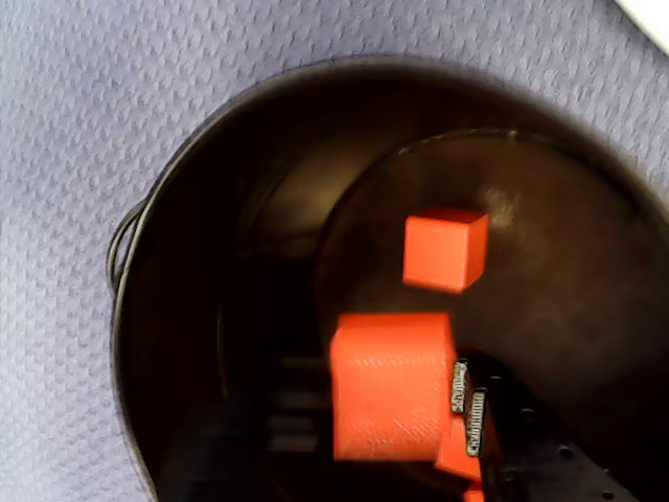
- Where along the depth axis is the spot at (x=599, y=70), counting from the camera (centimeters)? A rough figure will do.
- approximately 18 centimeters
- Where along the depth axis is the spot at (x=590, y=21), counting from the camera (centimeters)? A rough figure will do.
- approximately 18 centimeters
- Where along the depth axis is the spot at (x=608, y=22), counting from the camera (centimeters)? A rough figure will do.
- approximately 18 centimeters
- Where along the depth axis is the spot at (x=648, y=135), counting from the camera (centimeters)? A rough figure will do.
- approximately 18 centimeters
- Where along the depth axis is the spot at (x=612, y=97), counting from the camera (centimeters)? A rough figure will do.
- approximately 18 centimeters
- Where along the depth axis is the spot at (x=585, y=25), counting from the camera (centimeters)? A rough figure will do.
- approximately 18 centimeters
